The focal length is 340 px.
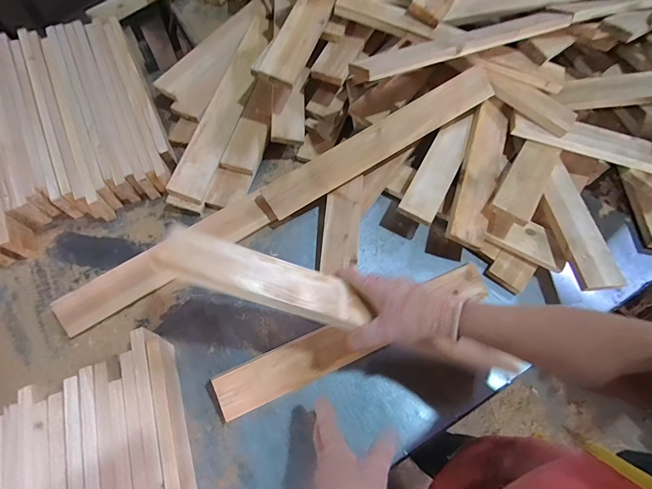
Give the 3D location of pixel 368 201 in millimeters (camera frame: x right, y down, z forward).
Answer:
(87, -87, 682)

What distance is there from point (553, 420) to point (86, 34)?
6.107 ft

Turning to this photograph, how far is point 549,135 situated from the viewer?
693 mm

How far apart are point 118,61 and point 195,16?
1.108 ft

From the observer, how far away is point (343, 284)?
1.534 feet

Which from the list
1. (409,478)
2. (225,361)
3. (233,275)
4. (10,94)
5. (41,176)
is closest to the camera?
(233,275)

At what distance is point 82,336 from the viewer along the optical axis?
1.896 ft

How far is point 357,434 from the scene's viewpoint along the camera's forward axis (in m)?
0.533

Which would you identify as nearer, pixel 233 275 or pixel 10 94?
pixel 233 275

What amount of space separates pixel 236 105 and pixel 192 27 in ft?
1.438

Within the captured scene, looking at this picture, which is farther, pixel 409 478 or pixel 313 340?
pixel 409 478

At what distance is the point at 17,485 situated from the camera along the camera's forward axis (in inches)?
17.22

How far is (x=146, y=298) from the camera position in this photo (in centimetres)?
61.6

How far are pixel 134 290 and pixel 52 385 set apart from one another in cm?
18.2

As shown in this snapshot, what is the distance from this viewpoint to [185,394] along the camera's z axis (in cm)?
54.6

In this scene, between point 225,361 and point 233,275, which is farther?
point 225,361

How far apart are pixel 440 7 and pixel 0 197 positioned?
938 millimetres

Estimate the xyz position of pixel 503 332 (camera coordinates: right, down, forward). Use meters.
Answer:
(0.204, 0.101, 0.384)

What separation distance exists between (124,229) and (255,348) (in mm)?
363

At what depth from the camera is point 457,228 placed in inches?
24.01

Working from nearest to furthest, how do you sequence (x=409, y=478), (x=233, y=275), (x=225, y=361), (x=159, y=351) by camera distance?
(x=233, y=275)
(x=159, y=351)
(x=225, y=361)
(x=409, y=478)

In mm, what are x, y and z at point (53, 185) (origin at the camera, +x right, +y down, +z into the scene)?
(-516, -111, 635)

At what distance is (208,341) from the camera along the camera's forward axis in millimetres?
585
